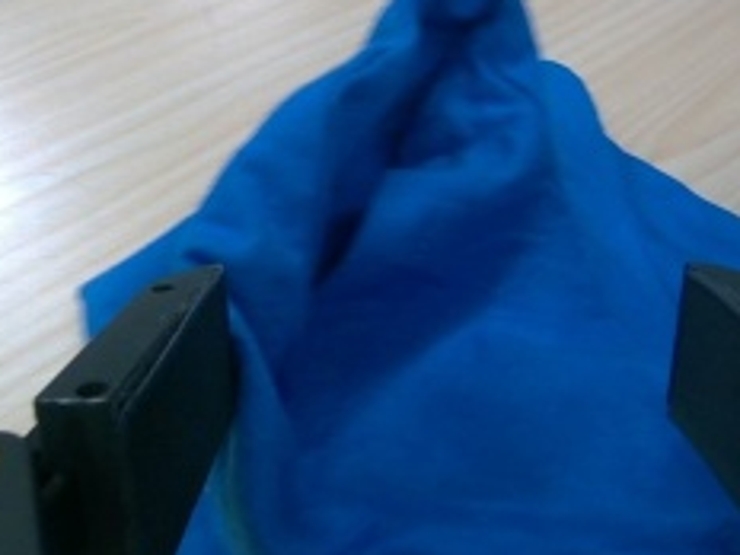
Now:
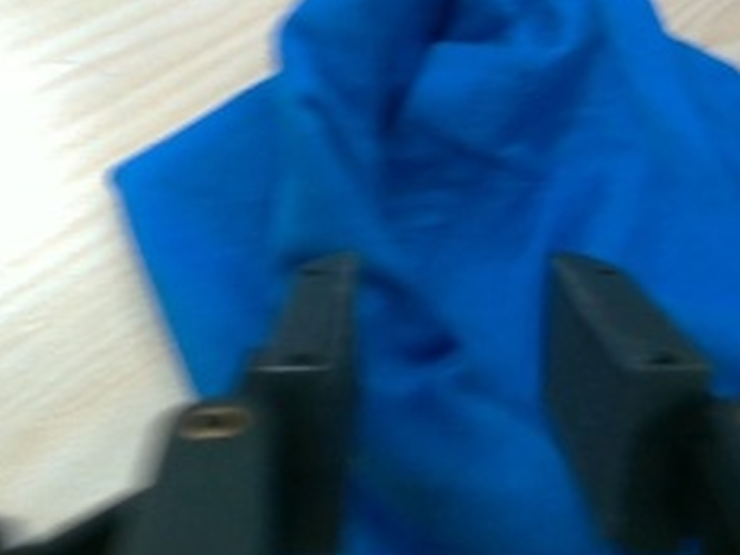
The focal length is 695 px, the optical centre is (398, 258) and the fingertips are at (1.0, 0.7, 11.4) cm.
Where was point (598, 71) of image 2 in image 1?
[544, 189]
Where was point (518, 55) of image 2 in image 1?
[467, 176]
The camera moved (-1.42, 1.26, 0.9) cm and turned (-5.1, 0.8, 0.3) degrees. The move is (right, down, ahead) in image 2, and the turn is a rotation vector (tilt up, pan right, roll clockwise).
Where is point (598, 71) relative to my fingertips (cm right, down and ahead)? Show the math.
Same point in image 1: (544, 189)
Lens distortion: small
Corrected for the turn = (544, 189) rotated by (5.1, -0.8, -0.3) degrees = (535, 125)
Parallax in x = 535 - 598 = -63 px
Pixels from centre = 535 - 398 = 137 px
Depth = (focal length × move right - pixels from centre × move ahead) / parallax = (695 × (-1.42) - 137 × 0.9) / (-63) = (-986.9 - 123.3) / (-63) = -1110.2 / (-63) = 17.6 cm
Right of the camera = (x - centre x) × depth / focal length = (598 - 398) × 17.6 / 695 = 5.1 cm
Down from the camera = (y - centre y) × depth / focal length = (71 - 258) × 17.6 / 695 = -4.7 cm
From the fingertips = (right, down, depth) - fingertips = (5.1, -4.7, 17.6) - (1.0, 0.7, 11.4) = (4.1, -5.4, 6.2) cm
Is that point where the fingertips would close? no
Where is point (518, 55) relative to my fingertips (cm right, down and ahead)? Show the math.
Same point in image 1: (467, 176)
Lens distortion: small
Corrected for the turn = (467, 176) rotated by (5.1, -0.8, -0.3) degrees = (458, 112)
Parallax in x = 458 - 518 = -60 px
Pixels from centre = 458 - 398 = 60 px
Depth = (focal length × move right - pixels from centre × move ahead) / parallax = (695 × (-1.42) - 60 × 0.9) / (-60) = (-986.9 - 54) / (-60) = -1040.9 / (-60) = 17.3 cm
Right of the camera = (x - centre x) × depth / focal length = (518 - 398) × 17.3 / 695 = 3.0 cm
Down from the camera = (y - centre y) × depth / focal length = (55 - 258) × 17.3 / 695 = -5.1 cm
From the fingertips = (right, down, depth) - fingertips = (3.0, -5.1, 17.3) - (1.0, 0.7, 11.4) = (2.0, -5.8, 5.9) cm
Is that point where the fingertips would close? no
